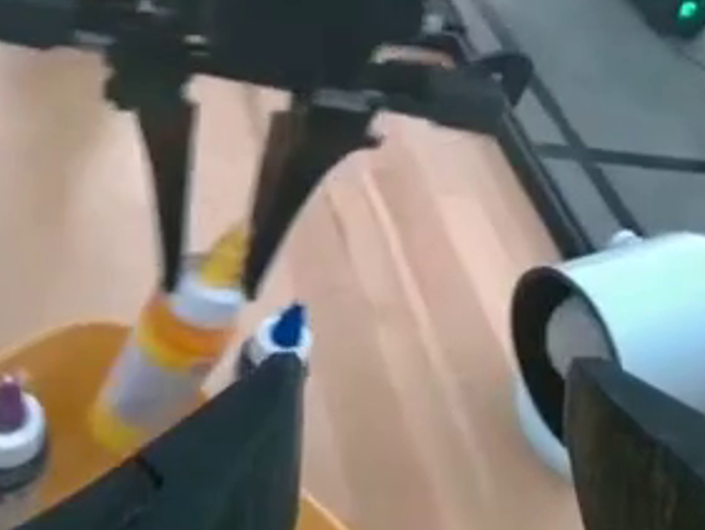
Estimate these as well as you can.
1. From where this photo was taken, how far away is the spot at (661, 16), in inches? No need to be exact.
140 in.
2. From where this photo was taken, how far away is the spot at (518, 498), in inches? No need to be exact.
19 in.
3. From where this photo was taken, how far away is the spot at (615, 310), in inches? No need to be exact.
16 in.
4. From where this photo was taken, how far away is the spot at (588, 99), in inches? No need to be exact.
113 in.
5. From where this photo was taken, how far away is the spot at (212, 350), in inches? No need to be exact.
12 in.
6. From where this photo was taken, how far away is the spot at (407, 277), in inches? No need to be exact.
23 in.
